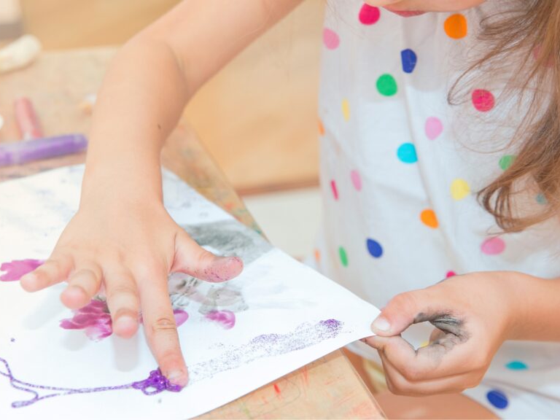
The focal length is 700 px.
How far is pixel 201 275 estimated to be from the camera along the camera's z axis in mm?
487

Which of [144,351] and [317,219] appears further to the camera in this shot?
[317,219]

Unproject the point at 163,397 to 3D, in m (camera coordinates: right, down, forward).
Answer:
(-0.07, 0.11, 0.40)

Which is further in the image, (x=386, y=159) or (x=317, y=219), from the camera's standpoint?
(x=317, y=219)

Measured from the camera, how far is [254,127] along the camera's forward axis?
173cm

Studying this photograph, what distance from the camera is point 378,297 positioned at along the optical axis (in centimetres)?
73

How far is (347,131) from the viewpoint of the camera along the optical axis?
711 millimetres

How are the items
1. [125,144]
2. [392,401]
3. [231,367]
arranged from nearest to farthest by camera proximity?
[231,367], [125,144], [392,401]

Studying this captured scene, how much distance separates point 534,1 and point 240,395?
36 centimetres

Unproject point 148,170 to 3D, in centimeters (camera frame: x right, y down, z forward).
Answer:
(-10, -3, 55)

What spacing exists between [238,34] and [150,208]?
9.3 inches

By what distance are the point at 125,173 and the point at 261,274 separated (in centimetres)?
13

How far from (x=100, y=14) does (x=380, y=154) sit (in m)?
1.33

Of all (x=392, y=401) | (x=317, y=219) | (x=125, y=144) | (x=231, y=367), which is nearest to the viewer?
(x=231, y=367)

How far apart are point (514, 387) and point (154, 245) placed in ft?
1.30

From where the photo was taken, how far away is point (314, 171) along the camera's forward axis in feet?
5.54

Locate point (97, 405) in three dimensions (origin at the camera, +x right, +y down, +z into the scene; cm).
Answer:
(-10, 11, 39)

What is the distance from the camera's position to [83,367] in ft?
1.37

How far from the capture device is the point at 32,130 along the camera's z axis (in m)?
0.68

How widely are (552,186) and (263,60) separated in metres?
1.17

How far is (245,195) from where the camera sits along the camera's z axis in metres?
1.61

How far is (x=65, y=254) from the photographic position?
18.5 inches

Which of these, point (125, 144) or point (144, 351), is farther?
point (125, 144)
